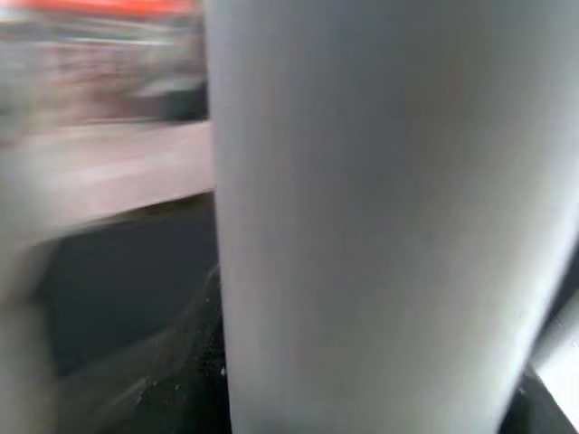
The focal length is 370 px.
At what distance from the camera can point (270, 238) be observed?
5.4cm

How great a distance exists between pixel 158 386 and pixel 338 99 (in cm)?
5.3

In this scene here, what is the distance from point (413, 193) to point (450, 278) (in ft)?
0.047

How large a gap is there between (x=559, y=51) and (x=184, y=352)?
0.070 meters

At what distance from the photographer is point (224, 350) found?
0.064m

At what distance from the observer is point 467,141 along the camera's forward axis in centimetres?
4.5

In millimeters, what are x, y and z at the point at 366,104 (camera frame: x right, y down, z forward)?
(9, -13, 44)

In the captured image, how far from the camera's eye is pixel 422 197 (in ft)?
0.155

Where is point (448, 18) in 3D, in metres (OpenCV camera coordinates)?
(0.017, -0.022, 0.040)

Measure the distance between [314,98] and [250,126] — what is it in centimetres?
1.0

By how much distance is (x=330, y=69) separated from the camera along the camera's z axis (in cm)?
4.4

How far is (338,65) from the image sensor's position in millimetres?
43

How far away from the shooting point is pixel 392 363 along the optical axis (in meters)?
0.058

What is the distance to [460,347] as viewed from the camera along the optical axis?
0.057 meters

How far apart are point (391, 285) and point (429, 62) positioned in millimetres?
30

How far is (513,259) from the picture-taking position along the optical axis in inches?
2.05

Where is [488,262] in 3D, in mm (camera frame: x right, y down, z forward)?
(28, 7, 51)
